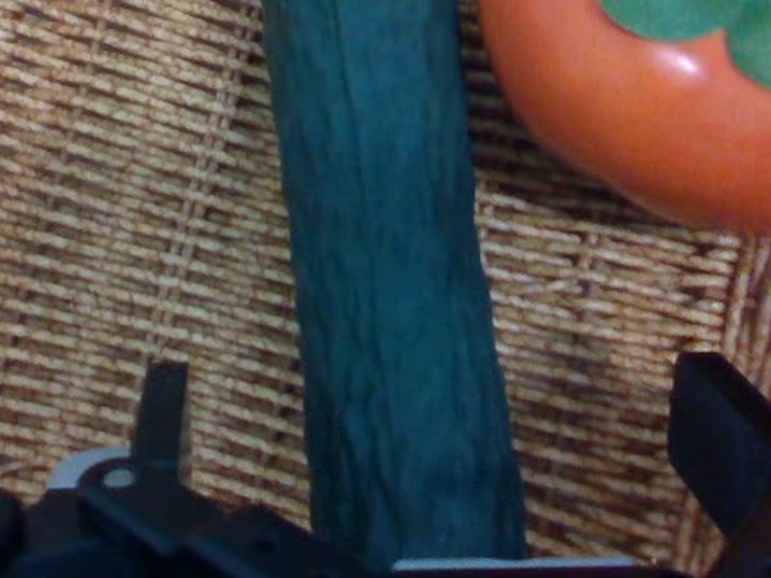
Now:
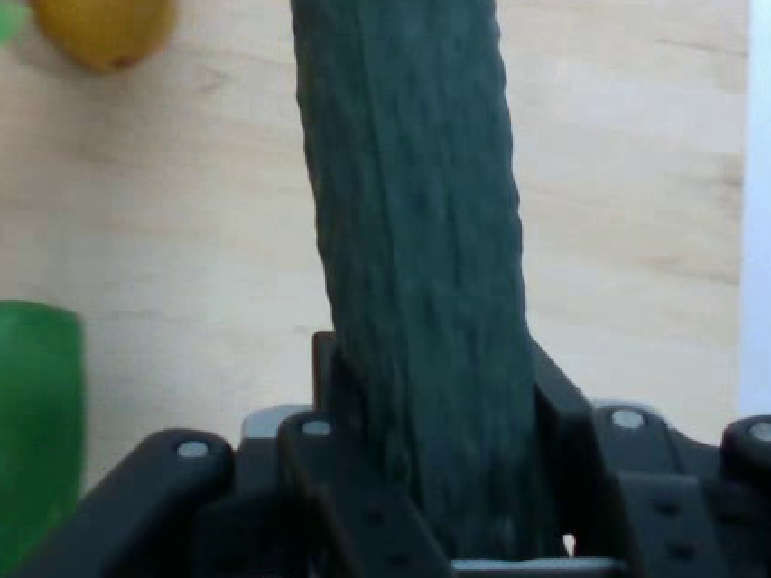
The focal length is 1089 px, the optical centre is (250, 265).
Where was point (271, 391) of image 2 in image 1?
out of view
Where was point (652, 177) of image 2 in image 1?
out of view
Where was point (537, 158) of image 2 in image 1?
out of view
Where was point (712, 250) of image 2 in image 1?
out of view
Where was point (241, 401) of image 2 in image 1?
out of view
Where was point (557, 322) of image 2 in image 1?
out of view
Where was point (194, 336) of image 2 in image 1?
out of view
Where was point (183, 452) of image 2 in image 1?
on the gripper
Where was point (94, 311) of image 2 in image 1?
out of view
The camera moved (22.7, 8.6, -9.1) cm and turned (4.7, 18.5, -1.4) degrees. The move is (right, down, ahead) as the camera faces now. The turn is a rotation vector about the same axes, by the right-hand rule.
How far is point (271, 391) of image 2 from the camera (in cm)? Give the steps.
Match in image 1: out of view, so can't triangulate
Depth ~ 34.0 cm
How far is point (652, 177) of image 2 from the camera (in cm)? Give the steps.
Match in image 1: out of view, so can't triangulate
Depth ~ 37.9 cm
